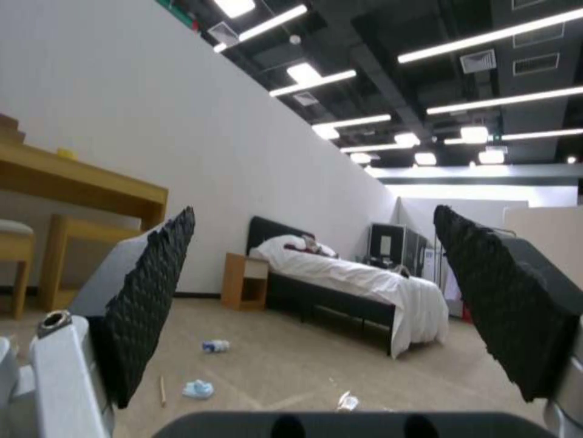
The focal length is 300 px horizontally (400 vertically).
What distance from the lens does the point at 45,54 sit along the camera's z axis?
2189 millimetres

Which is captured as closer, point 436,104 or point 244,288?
point 244,288

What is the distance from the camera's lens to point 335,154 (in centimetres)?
520.0

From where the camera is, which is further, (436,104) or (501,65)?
(436,104)

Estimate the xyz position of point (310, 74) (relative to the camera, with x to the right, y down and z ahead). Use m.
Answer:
(0.382, -2.302, 6.394)

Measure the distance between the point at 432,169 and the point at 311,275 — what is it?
6.793 m

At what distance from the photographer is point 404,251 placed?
556.0 centimetres

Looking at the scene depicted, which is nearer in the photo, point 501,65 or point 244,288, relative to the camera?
point 244,288

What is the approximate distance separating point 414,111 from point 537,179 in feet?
11.072

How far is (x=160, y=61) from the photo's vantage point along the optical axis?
2.840m

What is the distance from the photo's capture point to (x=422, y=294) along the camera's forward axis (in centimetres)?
290.3

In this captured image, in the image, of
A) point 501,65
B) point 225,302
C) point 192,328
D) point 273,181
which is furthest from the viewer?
point 501,65

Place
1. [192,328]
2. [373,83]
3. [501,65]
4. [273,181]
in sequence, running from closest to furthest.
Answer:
[192,328], [273,181], [501,65], [373,83]

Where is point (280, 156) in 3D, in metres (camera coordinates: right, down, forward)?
(-0.176, -0.637, 4.141)

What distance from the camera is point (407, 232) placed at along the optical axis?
18.403 ft

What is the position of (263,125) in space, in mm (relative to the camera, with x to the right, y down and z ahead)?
(-389, -903, 3889)

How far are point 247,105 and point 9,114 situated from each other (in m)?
2.211

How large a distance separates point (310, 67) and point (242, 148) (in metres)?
3.229

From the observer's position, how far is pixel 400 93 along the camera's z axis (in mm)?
6178

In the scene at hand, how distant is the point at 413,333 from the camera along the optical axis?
8.787ft

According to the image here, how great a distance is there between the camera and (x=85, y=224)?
2.061 m

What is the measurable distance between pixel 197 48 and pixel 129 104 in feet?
2.937

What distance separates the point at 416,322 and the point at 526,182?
21.562 ft
